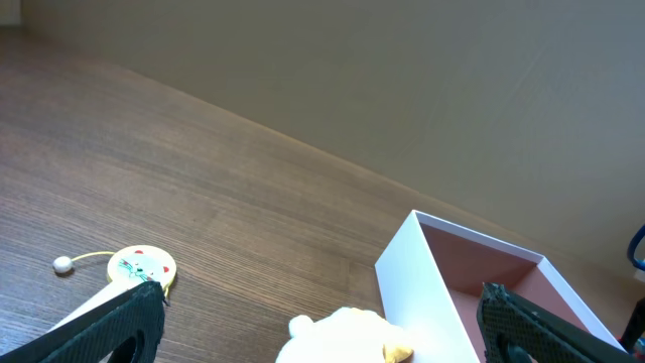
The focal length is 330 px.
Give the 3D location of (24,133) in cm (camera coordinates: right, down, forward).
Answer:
(-32.2, -5.2, 34.7)

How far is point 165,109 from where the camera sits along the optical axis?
1.680ft

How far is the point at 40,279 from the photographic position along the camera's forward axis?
0.233 metres

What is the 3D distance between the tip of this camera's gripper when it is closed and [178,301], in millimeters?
212

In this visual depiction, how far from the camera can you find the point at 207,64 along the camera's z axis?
56.4cm

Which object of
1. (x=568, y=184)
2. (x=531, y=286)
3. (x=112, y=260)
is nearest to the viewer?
(x=112, y=260)

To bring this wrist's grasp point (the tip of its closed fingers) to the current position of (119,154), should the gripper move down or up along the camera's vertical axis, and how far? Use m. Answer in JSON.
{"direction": "up", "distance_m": 0.066}

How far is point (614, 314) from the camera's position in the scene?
553 mm

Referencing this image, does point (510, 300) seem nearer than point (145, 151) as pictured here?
Yes

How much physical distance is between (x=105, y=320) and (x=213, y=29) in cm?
56.1

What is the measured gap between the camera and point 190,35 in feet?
1.780

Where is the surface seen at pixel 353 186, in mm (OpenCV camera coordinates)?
(48, 6, 553)

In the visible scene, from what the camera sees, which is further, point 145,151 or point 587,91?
point 587,91

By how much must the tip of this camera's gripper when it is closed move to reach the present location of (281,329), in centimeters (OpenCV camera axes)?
(-3.6, 9.2, 18.3)

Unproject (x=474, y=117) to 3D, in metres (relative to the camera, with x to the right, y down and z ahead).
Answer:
(0.267, -0.116, 0.582)

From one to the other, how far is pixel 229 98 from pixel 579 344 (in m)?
0.601

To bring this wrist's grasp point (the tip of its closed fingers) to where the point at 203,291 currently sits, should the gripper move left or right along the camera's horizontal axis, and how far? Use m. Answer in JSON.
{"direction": "left", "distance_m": 0.102}

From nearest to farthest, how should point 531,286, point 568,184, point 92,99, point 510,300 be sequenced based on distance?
point 510,300 < point 531,286 < point 92,99 < point 568,184

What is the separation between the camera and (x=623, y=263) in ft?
2.359

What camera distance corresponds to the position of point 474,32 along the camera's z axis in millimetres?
516

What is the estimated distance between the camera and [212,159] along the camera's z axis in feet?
1.472

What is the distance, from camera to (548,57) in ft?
1.731

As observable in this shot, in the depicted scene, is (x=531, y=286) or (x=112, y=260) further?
(x=531, y=286)

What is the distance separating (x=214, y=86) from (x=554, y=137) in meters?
0.623

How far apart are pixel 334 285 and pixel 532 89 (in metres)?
0.483

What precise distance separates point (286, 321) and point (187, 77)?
471 mm

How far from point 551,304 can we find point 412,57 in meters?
0.400
